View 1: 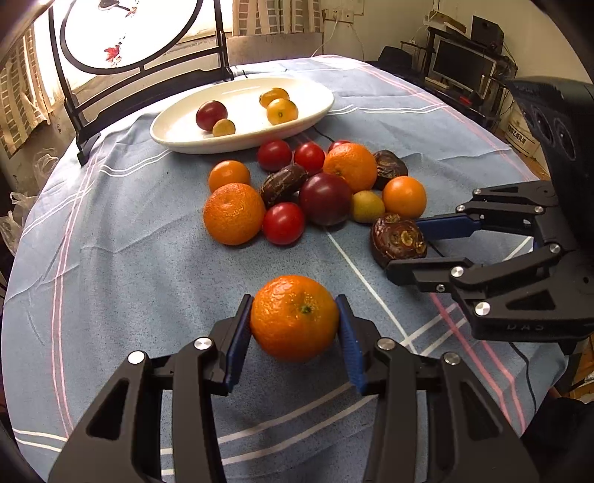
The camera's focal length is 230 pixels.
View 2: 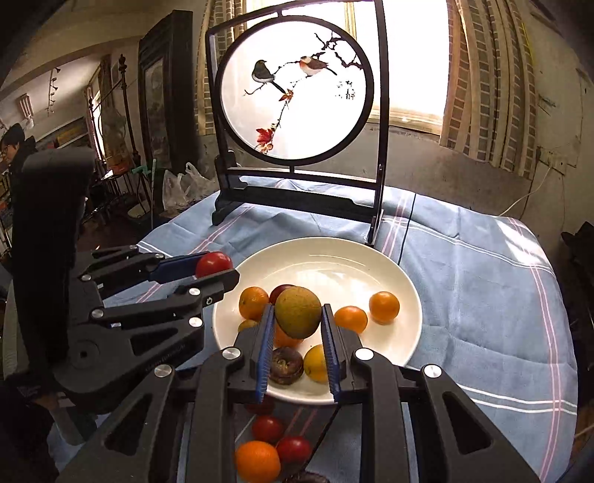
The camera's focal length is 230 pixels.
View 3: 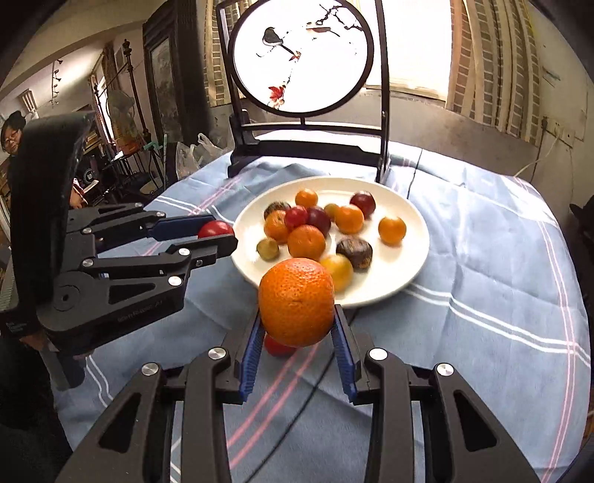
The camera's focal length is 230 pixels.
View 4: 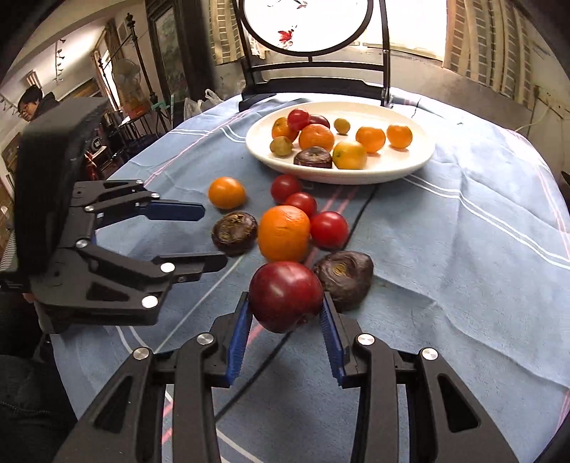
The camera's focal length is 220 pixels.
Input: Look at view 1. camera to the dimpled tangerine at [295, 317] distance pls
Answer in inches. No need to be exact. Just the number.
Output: 4
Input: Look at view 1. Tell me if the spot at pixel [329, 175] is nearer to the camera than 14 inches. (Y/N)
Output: Y
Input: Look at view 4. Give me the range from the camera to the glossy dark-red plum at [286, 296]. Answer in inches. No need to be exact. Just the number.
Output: 4
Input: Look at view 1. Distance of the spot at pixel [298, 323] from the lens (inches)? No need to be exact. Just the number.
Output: 4
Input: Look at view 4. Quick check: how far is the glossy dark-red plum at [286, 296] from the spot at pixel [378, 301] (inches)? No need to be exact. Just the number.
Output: 3
